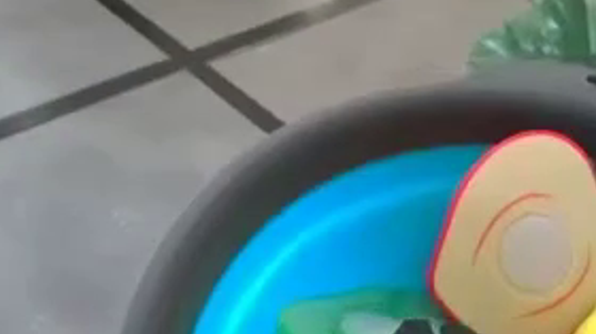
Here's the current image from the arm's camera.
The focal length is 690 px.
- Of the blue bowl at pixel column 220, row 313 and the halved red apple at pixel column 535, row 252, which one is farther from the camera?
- The halved red apple.
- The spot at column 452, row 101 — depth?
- About 187 millimetres.
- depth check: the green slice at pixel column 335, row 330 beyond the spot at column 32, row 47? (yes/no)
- No.
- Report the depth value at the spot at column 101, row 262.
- About 1519 millimetres.
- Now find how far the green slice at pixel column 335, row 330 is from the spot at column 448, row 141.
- About 65 millimetres.
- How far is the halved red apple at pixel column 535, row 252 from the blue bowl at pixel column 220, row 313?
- About 83 millimetres.
